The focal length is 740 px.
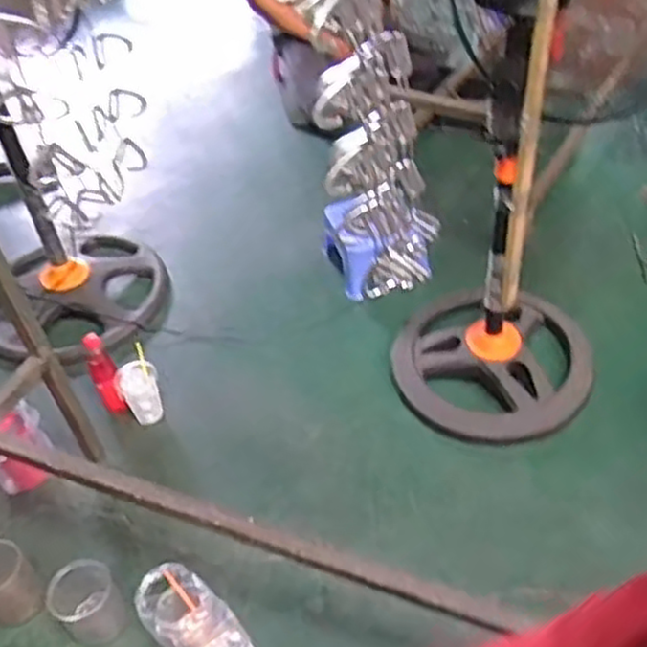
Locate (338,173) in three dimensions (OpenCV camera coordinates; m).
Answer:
(0.013, -0.120, 0.594)

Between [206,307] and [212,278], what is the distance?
0.372 feet

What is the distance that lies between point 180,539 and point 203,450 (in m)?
0.242

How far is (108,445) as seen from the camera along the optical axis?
5.848 ft

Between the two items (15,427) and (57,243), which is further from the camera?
(57,243)

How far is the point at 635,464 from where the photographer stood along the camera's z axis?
5.034 ft

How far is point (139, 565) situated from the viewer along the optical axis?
1580 mm

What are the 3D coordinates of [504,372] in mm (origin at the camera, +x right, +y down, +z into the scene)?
(430, 117, 1723)

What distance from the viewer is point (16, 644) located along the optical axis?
4.667 ft

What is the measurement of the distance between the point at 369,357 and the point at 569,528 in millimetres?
632

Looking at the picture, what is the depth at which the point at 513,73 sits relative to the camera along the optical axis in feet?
4.153

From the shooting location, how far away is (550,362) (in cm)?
173.7

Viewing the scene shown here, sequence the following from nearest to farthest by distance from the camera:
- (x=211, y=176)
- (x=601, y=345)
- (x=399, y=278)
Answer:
1. (x=399, y=278)
2. (x=601, y=345)
3. (x=211, y=176)

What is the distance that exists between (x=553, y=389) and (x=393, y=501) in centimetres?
46.0

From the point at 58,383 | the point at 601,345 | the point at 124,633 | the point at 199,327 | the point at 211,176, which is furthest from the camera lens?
the point at 211,176

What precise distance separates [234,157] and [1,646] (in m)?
1.635

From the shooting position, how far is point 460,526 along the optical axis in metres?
1.536

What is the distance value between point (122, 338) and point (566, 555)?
1.254 m

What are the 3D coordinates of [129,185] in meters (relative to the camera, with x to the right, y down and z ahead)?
(-0.665, -0.477, 2.625)

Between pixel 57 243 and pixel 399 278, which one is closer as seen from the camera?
pixel 399 278

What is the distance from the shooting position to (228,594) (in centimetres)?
145.1

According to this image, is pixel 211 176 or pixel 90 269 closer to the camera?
pixel 90 269

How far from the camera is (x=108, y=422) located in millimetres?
1792
